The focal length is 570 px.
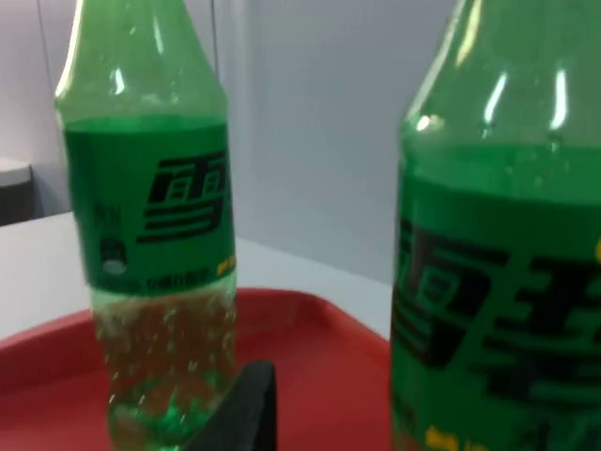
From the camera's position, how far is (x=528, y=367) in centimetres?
10.4

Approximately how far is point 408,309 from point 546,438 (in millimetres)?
35

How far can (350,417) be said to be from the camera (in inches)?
11.56

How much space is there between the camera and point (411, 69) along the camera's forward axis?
0.40 meters

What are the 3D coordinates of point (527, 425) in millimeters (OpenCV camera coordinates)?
(43, 35, 109)

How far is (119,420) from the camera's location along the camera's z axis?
0.24m

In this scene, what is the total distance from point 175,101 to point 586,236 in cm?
14.3

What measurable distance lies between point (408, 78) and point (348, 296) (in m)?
0.17

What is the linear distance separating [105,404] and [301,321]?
0.445ft

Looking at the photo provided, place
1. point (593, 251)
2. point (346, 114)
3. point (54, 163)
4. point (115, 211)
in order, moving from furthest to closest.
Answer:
point (54, 163)
point (346, 114)
point (115, 211)
point (593, 251)

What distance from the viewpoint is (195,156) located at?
0.659 ft

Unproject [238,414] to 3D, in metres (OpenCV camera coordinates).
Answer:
(-0.009, 0.027, 0.089)

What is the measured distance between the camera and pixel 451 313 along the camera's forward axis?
0.364ft

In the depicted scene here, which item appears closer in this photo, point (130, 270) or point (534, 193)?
point (534, 193)

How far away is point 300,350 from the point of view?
360mm

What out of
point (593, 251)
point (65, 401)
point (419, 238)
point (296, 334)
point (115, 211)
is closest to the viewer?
point (593, 251)

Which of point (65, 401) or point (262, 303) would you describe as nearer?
point (65, 401)

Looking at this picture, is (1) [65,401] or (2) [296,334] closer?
(1) [65,401]

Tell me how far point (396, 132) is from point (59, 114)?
0.27 m

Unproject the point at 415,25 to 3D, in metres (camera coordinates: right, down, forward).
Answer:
(0.078, -0.146, 0.389)

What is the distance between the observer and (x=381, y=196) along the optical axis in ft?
1.46

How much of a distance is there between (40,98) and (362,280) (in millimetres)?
643

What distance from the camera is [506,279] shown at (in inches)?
3.99
